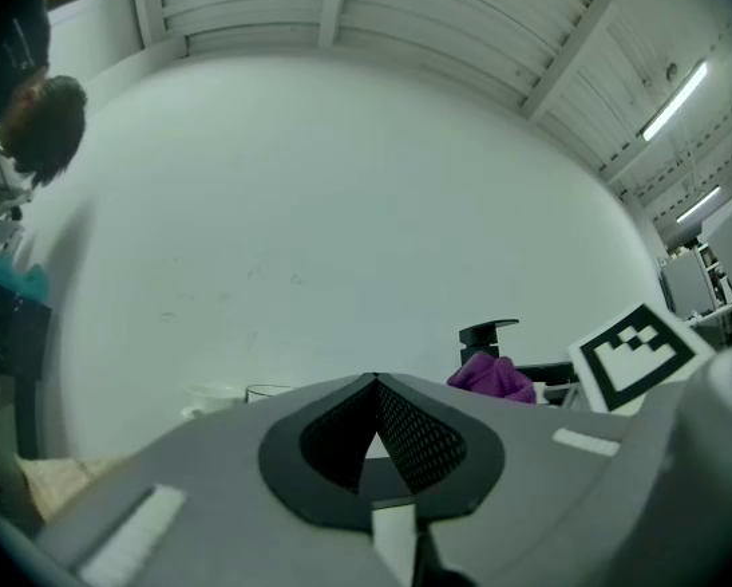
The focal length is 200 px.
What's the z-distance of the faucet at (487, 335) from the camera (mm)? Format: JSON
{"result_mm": 248}

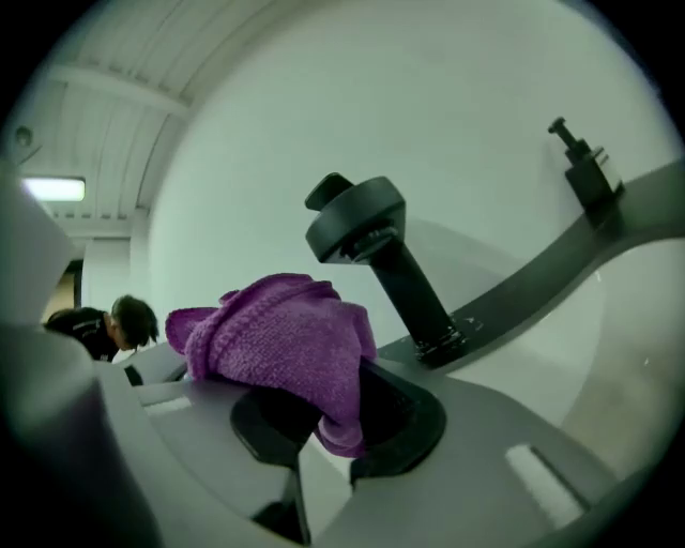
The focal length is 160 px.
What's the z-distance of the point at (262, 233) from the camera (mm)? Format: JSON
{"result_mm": 309}

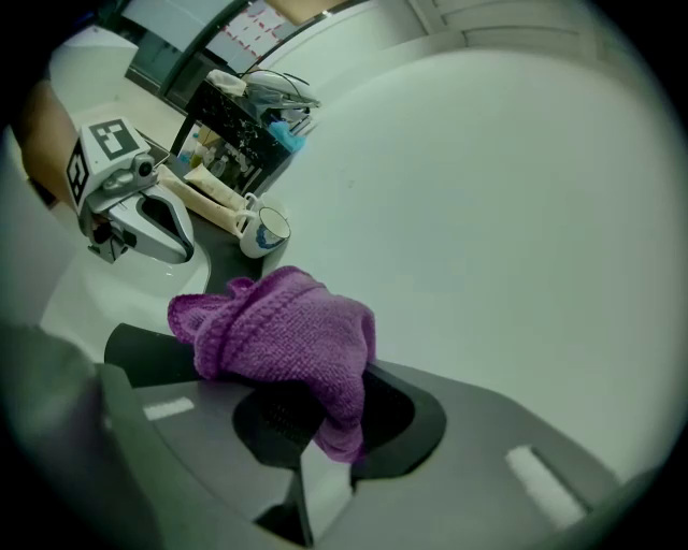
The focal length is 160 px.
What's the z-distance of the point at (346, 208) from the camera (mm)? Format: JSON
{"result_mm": 248}

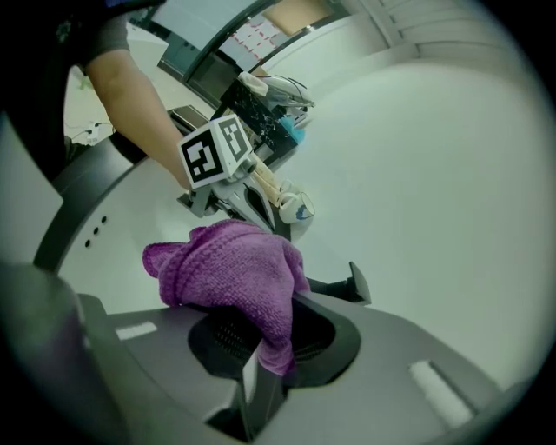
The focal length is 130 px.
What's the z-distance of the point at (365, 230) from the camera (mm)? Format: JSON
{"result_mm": 265}

